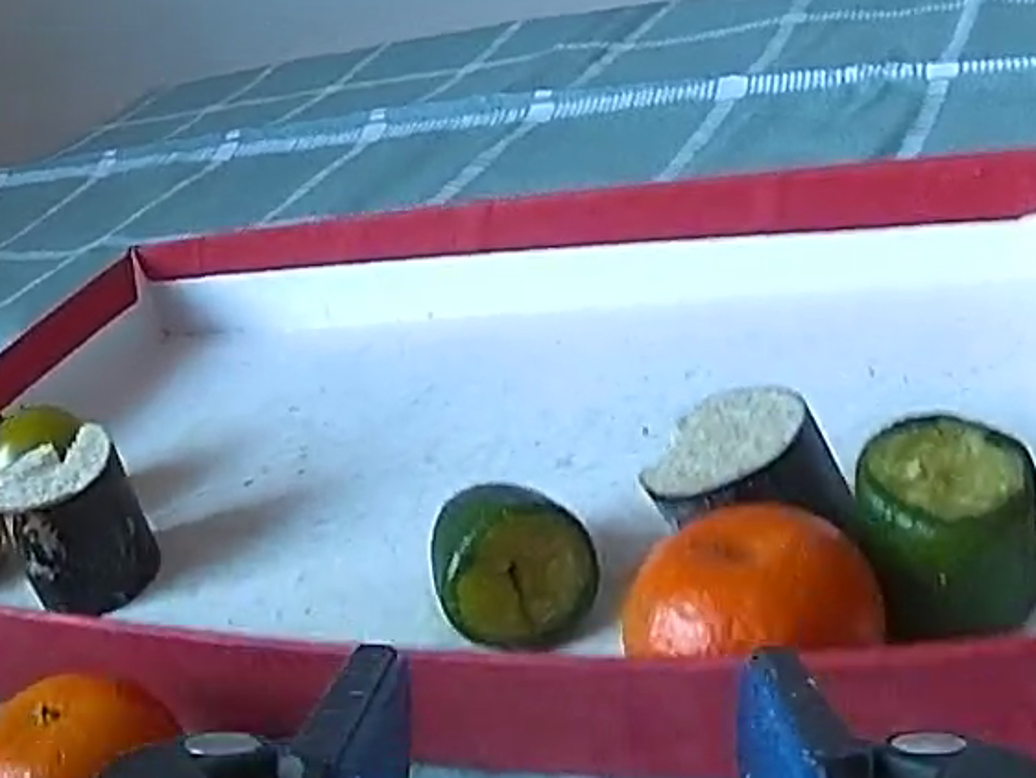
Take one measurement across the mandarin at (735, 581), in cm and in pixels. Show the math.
Actual size ≈ 4.0 cm
Edge pixels: (628, 590), (871, 570)
Size in the image = sqrt((871 - 628)^2 + (590 - 570)^2) = 244 px
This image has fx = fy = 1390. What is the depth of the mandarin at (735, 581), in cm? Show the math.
Depth = focal length * actual size / size in the image = 1390 * 4.0 / 244 = 22.8 cm
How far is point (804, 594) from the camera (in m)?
0.21
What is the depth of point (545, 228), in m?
0.40
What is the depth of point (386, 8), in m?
0.98
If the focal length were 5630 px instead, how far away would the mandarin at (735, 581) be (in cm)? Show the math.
Depth = focal length * actual size / size in the image = 5630 * 4.0 / 244 = 92.3 cm
